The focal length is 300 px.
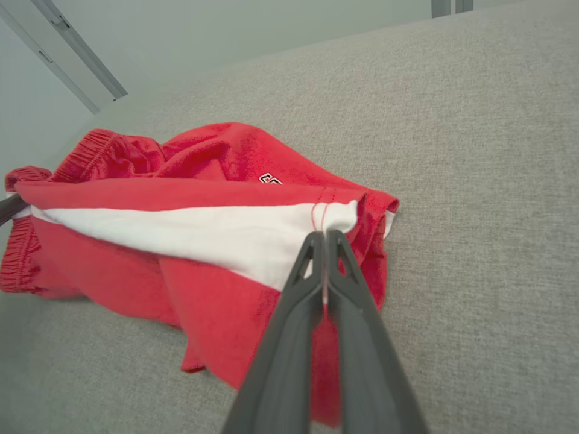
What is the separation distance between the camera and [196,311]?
0.438 feet

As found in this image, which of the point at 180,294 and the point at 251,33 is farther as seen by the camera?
the point at 251,33

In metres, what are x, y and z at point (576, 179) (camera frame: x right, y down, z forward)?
(0.144, -0.019, 0.135)

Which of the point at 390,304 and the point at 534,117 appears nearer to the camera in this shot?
the point at 390,304

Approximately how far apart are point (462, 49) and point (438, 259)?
20.4 cm

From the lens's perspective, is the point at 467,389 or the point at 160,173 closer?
the point at 467,389

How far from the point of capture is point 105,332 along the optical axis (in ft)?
0.707

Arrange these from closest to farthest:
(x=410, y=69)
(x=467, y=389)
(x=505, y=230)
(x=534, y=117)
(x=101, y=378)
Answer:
1. (x=467, y=389)
2. (x=505, y=230)
3. (x=534, y=117)
4. (x=101, y=378)
5. (x=410, y=69)

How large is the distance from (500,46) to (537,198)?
0.524 ft

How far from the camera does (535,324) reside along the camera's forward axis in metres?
0.112

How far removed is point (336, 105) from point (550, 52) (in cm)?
16.2

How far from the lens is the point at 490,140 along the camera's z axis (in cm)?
16.8

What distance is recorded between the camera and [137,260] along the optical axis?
0.583 ft

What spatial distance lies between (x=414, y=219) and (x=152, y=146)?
21.3 centimetres

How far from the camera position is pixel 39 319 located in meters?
0.260

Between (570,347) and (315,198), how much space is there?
117mm

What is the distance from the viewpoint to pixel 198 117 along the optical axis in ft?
1.132

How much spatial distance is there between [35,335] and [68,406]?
82mm

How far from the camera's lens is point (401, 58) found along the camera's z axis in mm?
265

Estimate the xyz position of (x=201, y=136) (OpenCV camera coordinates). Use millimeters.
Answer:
(-73, -68, 259)

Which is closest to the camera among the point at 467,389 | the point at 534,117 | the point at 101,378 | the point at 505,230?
the point at 467,389

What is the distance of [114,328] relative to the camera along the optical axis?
213 mm

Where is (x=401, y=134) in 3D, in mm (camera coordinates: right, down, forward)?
(78, -57, 199)
